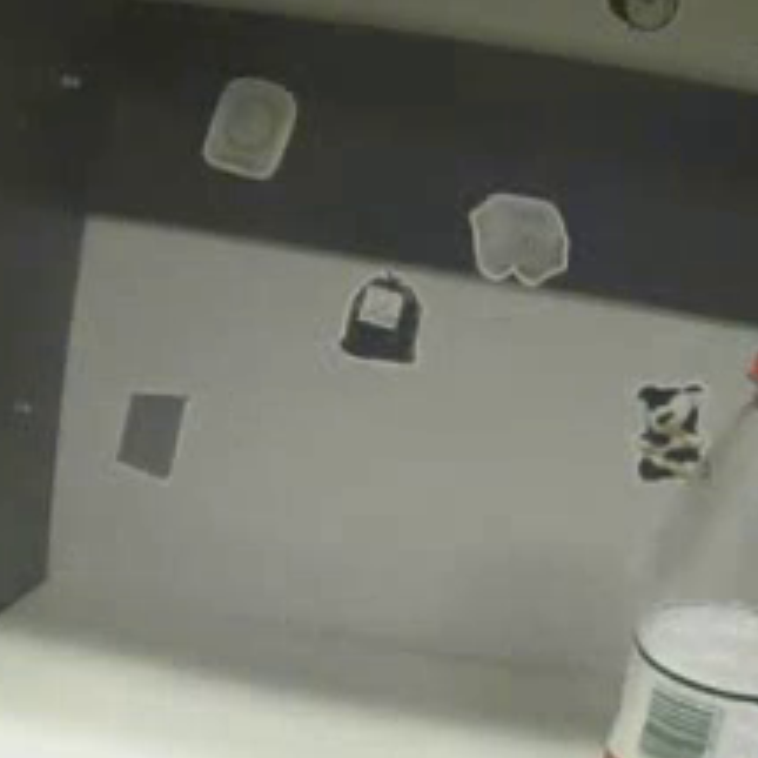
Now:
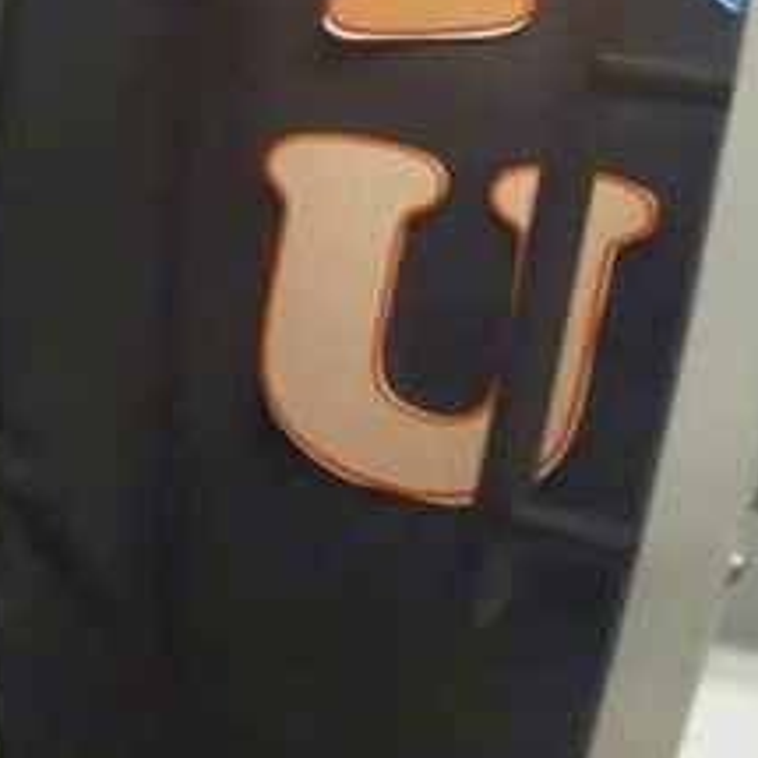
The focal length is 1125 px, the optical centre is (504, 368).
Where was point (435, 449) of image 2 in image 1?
out of view
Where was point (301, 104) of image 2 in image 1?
out of view
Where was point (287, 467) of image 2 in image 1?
out of view
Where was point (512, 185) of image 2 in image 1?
out of view
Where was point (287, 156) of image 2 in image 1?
out of view
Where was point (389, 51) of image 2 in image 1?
out of view
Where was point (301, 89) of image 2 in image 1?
out of view
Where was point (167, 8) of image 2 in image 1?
out of view
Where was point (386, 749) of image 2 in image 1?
out of view
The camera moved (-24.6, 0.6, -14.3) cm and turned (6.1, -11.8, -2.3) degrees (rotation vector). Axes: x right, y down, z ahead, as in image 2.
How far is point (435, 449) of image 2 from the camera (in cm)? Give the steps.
Same point in image 1: out of view, so can't triangulate
Depth by eye ≈ 89.5 cm
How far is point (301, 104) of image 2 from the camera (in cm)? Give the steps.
Same point in image 1: out of view, so can't triangulate
Depth by eye ≈ 90.9 cm
